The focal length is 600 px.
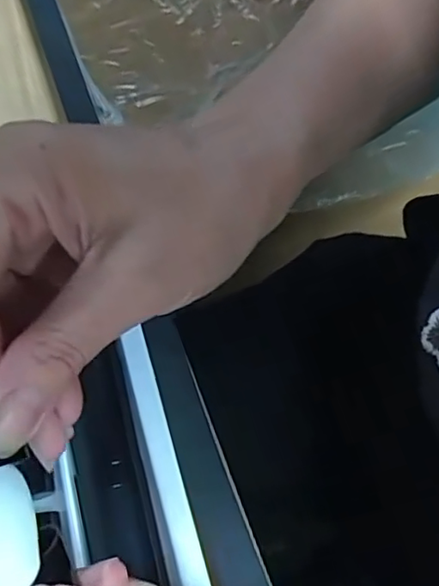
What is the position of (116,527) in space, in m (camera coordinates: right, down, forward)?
(-0.048, 0.108, 0.272)

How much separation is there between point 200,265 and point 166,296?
0.046 ft

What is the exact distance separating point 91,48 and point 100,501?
697 millimetres

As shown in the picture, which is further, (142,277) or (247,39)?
(247,39)

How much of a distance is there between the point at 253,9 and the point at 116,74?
21.0 cm

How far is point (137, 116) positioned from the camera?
91.5cm

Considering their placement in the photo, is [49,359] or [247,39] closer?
[49,359]

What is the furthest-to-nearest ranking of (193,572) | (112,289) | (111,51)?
1. (111,51)
2. (193,572)
3. (112,289)

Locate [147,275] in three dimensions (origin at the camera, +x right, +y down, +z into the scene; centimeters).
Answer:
(-2.1, -0.5, 16.7)

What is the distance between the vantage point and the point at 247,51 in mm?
878

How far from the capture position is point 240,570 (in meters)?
0.265

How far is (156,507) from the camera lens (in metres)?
0.277

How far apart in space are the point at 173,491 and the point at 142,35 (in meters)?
0.696

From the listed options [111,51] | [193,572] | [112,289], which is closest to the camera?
[112,289]

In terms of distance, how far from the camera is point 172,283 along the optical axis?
17.5 cm

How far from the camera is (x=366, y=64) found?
0.274m

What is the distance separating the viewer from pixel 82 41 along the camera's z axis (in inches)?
31.32

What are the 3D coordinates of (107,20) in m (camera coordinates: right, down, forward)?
(-0.149, -0.361, 0.787)

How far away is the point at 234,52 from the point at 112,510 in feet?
2.430

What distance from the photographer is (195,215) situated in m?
0.174

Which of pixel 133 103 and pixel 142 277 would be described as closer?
pixel 142 277

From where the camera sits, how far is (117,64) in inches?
32.78

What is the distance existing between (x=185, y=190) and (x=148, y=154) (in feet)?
0.053
